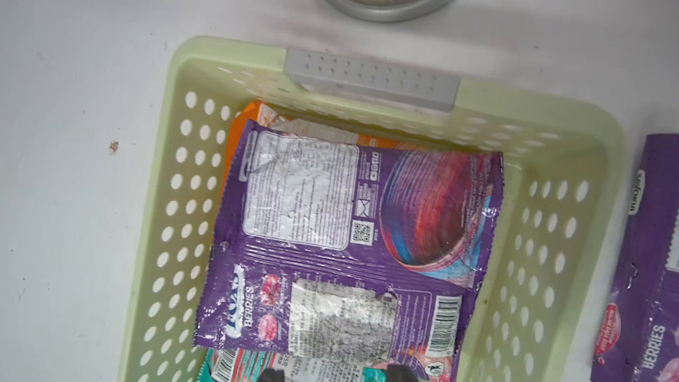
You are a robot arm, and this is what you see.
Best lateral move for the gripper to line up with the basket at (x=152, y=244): left.
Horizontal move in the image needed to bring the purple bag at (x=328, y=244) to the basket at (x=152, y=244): left.
